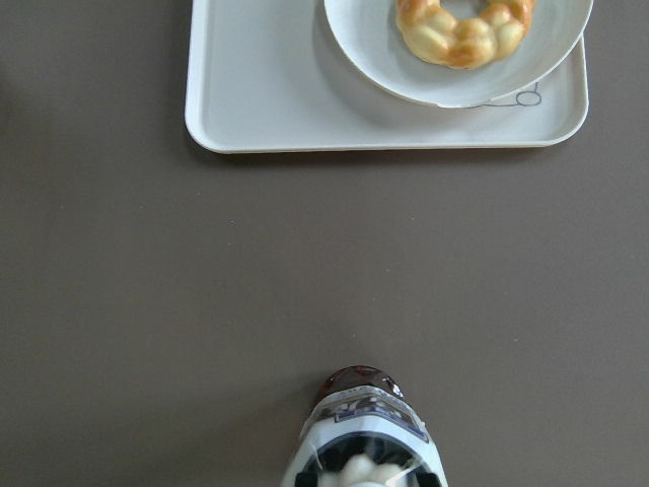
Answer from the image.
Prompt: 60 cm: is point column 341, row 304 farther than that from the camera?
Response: nope

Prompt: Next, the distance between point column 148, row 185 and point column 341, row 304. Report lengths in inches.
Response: 7.2 in

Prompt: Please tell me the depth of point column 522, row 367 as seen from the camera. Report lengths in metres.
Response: 0.327 m

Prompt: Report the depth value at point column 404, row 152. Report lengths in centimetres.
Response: 36.1 cm

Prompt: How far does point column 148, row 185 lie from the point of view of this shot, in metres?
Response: 0.381 m

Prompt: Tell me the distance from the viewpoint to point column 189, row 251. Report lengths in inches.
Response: 14.5 in

